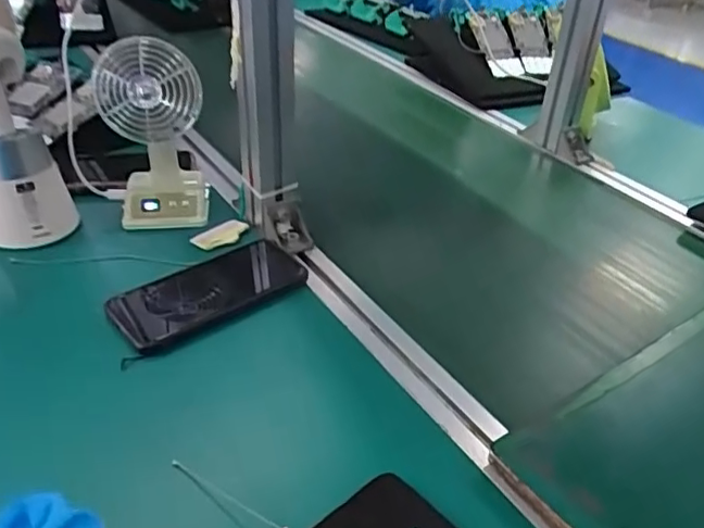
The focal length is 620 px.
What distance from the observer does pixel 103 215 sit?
0.675 metres

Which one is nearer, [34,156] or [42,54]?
[34,156]

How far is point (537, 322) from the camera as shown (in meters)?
1.072

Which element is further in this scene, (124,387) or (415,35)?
(415,35)

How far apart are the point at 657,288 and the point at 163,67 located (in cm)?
81.0

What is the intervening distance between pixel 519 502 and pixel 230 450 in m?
0.269

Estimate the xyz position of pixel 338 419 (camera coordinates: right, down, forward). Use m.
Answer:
(-0.011, 0.136, 0.546)

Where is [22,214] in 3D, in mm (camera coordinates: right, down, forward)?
(-303, -46, 608)

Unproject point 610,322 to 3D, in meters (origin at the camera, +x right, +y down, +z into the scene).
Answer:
(0.442, 0.100, 1.024)

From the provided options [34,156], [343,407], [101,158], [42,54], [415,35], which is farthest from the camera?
[415,35]

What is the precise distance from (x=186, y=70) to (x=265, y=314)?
246mm

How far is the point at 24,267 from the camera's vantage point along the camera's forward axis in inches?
23.75

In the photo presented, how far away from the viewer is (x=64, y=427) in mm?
616

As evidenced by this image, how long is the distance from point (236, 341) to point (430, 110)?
2.131 feet

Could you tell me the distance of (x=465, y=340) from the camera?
1131 millimetres

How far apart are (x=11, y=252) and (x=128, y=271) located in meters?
0.115

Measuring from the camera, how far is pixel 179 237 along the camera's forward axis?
65.8 cm

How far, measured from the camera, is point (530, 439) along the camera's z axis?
1.375ft

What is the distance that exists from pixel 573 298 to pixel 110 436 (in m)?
0.729

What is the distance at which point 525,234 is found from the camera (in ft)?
3.133

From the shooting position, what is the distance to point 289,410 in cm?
54.7

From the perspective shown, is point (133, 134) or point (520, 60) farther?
point (520, 60)

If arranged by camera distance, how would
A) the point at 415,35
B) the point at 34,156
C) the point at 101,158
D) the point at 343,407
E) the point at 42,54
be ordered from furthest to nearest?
the point at 415,35
the point at 42,54
the point at 101,158
the point at 34,156
the point at 343,407
